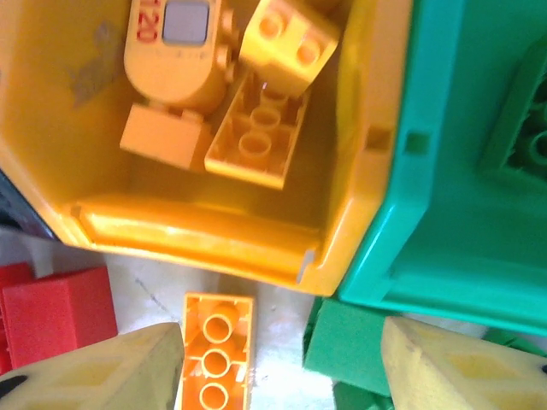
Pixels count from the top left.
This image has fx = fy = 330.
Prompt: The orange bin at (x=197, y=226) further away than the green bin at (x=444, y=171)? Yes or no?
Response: no

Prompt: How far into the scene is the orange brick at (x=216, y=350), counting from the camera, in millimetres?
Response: 151 millimetres

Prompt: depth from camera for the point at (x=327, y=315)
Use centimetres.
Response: 13.8 centimetres

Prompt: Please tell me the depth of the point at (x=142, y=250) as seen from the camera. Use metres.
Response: 0.140 metres

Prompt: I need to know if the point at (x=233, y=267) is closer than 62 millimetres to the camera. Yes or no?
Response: no

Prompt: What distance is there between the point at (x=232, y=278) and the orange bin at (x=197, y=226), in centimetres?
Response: 5.4 centimetres

